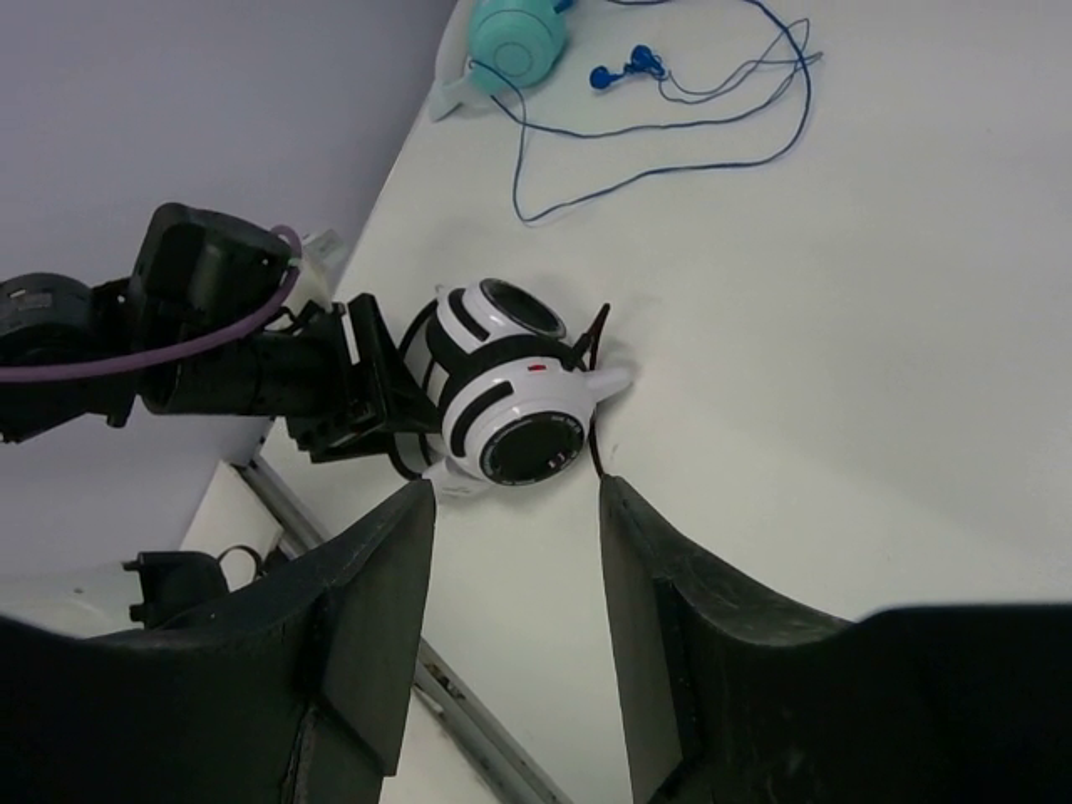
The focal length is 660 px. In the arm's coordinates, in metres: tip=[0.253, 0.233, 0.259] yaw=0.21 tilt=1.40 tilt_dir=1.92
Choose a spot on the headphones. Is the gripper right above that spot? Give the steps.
Headphones: pixel (515, 392)
Where the gripper would land: (844, 618)
Error right in the picture ~ -0.127 m
Error up in the picture ~ 0.128 m
Picture right, in the arm's axes = (cos(yaw), sin(yaw)) = (cos(0.21), sin(0.21)) = (0.978, 0.208)
Picture up, in the arm's axes = (-sin(yaw), cos(yaw)) = (-0.208, 0.978)
Move = error right * picture right + error up * picture up = -0.127 * (0.978, 0.208) + 0.128 * (-0.208, 0.978) = (-0.151, 0.099) m
Goal = tip + move = (0.253, 0.233) + (-0.151, 0.099) = (0.102, 0.332) m
Length of the move = sqrt((-0.151)**2 + 0.099**2) = 0.181 m
Lined up (within 0.02 m)? 0.181 >= 0.02, so no
